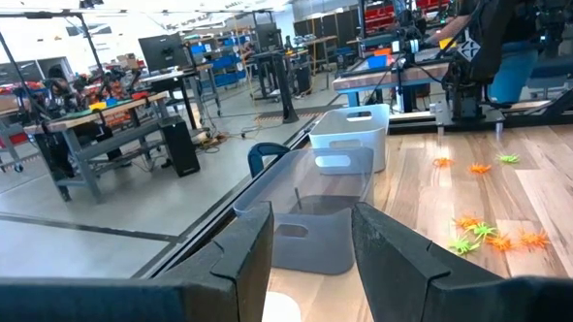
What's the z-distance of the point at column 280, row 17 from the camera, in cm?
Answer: 505.9 centimeters.
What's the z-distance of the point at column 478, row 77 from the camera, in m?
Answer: 0.600 meters.
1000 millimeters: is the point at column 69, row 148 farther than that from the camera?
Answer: Yes.
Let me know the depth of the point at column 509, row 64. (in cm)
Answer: 60.3 centimeters.
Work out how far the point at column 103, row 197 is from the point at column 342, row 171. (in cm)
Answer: 341.1 centimeters.
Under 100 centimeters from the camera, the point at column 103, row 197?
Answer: No.
